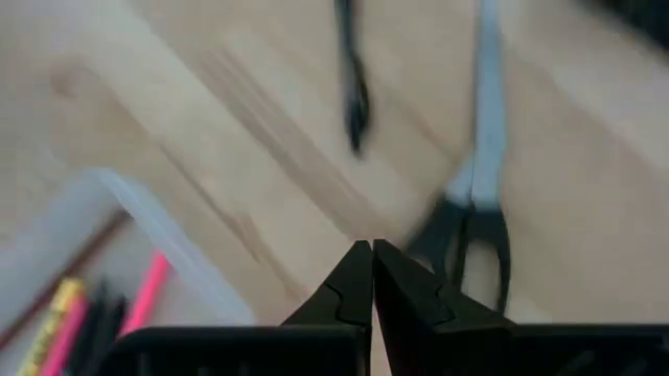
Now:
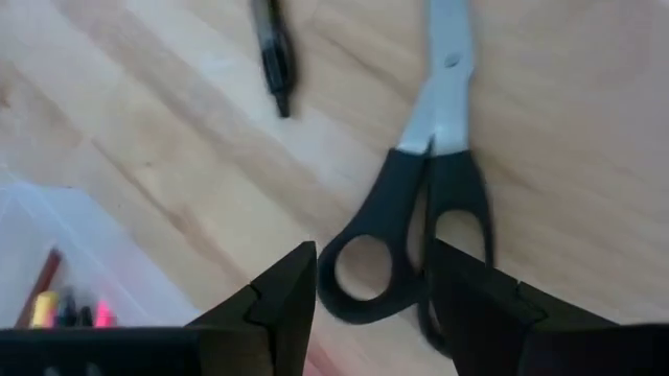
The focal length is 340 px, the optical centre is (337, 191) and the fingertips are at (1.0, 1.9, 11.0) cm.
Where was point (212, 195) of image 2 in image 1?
[275, 209]
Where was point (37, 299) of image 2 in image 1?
[62, 282]
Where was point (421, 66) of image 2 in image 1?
[467, 138]
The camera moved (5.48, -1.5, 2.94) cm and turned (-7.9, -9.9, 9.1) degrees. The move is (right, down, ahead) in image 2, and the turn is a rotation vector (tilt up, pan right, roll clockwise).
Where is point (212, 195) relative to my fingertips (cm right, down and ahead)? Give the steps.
Match in image 1: (275, 209)
Lens distortion: small
With the camera's turn undone = (275, 209) rotated by (7.9, 9.9, -9.1) degrees = (334, 167)
Parallax in x = 334 - 212 = 122 px
Pixels from centre = 334 - 337 = -3 px
Depth = (focal length * move right - pixels from centre * move ahead) / parallax = (340 * 5.48 - (-3) * 2.94) / 122 = (1863.2 - (-8.82)) / 122 = 1872.02 / 122 = 15.3 cm
Right of the camera = (x - centre x) * depth / focal length = (212 - 337) * 15.3 / 340 = -5.6 cm
Down from the camera = (y - centre y) * depth / focal length = (195 - 191) * 15.3 / 340 = 0.2 cm
Offset = (right, down, depth) - fingertips = (-5.6, 0.2, 15.3) - (1.0, 1.9, 11.0) = (-6.6, -1.7, 4.3) cm
Between the fingers? no
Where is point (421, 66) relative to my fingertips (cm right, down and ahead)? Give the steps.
Match in image 1: (467, 138)
Lens distortion: small
With the camera's turn undone = (467, 138) rotated by (7.9, 9.9, -9.1) degrees = (531, 54)
Parallax in x = 531 - 421 = 110 px
Pixels from centre = 531 - 337 = 194 px
Depth = (focal length * move right - pixels from centre * move ahead) / parallax = (340 * 5.48 - 194 * 2.94) / 110 = (1863.2 - 570.36) / 110 = 1292.84 / 110 = 11.8 cm
Right of the camera = (x - centre x) * depth / focal length = (421 - 337) * 11.8 / 340 = 2.9 cm
Down from the camera = (y - centre y) * depth / focal length = (66 - 191) * 11.8 / 340 = -4.3 cm
Offset = (right, down, depth) - fingertips = (2.9, -4.3, 11.8) - (1.0, 1.9, 11.0) = (1.9, -6.2, 0.8) cm
Between the fingers? no
